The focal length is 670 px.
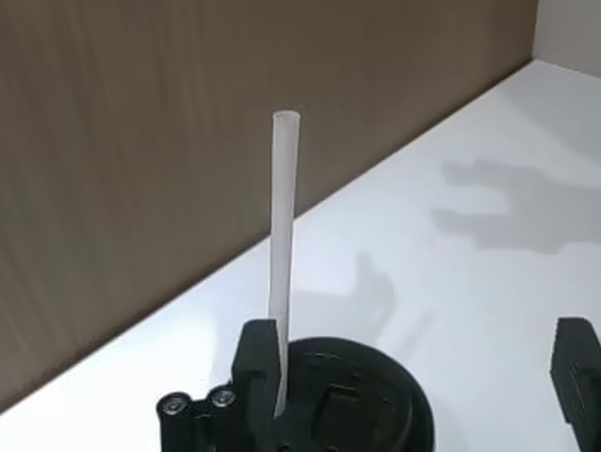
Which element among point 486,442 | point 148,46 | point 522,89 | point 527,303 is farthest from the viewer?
point 522,89

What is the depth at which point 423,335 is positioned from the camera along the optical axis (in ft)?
1.358

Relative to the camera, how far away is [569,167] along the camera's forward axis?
1.823 ft

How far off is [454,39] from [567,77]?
0.173 metres

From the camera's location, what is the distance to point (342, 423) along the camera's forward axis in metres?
0.246

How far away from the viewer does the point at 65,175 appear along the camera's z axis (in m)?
0.374

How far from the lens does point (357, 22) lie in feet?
1.628

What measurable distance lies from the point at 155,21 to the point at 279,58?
0.334ft

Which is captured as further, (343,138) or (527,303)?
(343,138)

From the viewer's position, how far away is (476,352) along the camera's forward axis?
0.402 m

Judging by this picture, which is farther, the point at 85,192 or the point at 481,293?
the point at 481,293

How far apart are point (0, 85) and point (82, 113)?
45 mm

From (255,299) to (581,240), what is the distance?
0.796 ft

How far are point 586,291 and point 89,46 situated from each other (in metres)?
0.340

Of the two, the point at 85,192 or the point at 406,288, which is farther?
the point at 406,288

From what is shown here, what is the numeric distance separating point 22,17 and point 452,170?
35.7 centimetres

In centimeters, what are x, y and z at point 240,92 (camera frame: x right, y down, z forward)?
(-3.8, -8.7, 44.1)

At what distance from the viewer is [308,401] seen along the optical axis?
0.253 meters

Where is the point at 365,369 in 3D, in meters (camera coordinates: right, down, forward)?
(0.026, 0.056, 0.264)

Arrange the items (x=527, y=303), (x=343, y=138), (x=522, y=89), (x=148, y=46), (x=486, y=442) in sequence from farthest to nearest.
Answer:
1. (x=522, y=89)
2. (x=343, y=138)
3. (x=527, y=303)
4. (x=148, y=46)
5. (x=486, y=442)

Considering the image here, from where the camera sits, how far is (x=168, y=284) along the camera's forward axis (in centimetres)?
46.3

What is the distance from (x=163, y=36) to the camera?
38.3cm

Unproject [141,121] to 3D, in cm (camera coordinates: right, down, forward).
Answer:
(-8.9, -6.0, 39.4)
